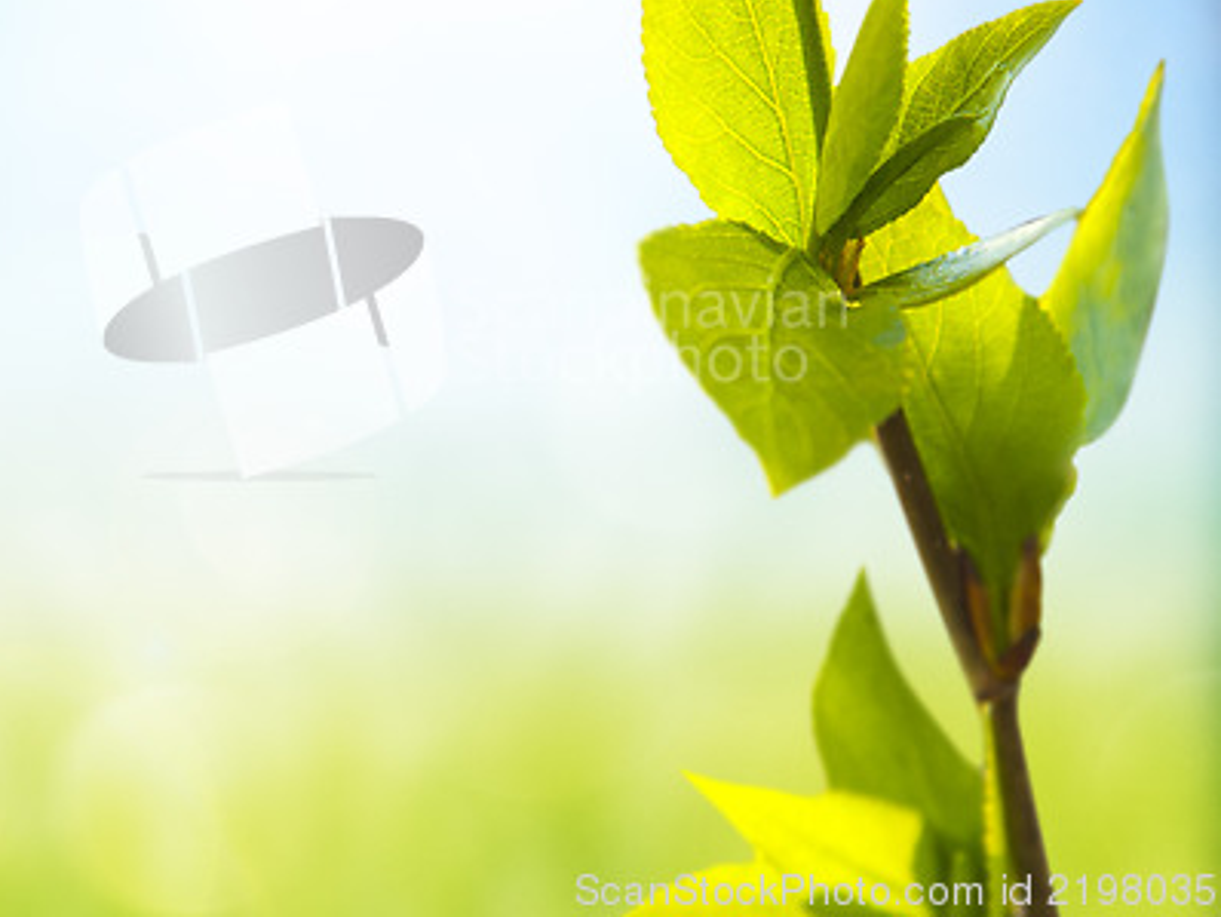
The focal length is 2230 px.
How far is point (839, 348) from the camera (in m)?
0.166
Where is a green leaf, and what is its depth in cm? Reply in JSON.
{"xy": [731, 23], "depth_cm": 18.2}
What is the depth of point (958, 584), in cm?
18.0
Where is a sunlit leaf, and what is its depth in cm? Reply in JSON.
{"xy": [986, 400], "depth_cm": 18.5}
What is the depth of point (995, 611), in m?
0.181
